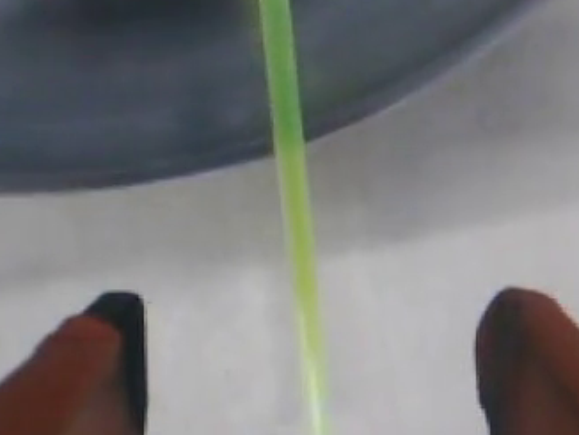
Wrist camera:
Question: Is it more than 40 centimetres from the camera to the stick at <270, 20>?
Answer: No

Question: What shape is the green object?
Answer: It is long, thin and nearly straight, like a stick or a straw.

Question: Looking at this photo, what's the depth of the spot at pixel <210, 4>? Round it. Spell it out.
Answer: Fifteen centimetres

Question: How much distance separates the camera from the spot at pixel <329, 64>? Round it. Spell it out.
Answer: Sixteen centimetres

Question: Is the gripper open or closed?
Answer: The gripper is open, with a wide gap between its two fingers.

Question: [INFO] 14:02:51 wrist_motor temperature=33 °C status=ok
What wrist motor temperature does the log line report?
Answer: The log line reports a wrist motor temperature of 33 °C.

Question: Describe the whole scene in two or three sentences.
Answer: A thin, bright green strip runs down the middle of the view over a pale surface. Part of a dark grey object with a curved rim fills the top of the picture. Two reddish gripper fingers with dark tips show at the bottom left and bottom right.

